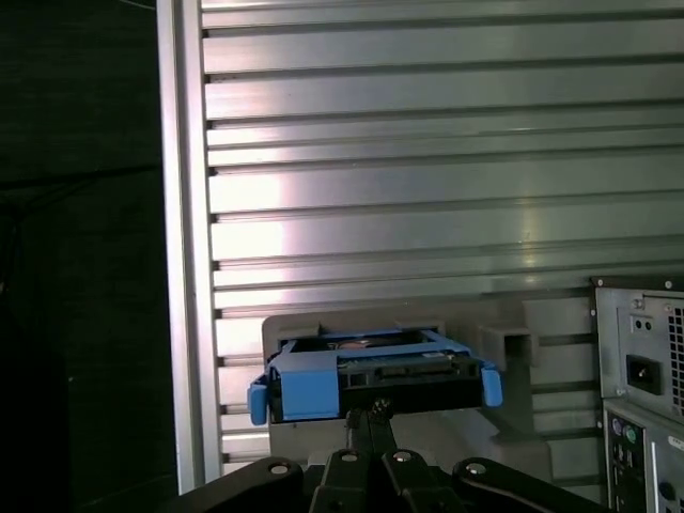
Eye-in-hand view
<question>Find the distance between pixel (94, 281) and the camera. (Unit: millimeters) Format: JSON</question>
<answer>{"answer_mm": 1092}</answer>
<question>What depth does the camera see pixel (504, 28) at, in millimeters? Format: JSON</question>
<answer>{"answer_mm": 358}</answer>
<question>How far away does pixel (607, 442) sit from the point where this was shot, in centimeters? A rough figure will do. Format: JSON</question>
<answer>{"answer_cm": 34}</answer>
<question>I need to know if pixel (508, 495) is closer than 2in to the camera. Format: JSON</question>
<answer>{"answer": false}</answer>
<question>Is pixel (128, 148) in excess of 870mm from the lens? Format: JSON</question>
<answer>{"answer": true}</answer>
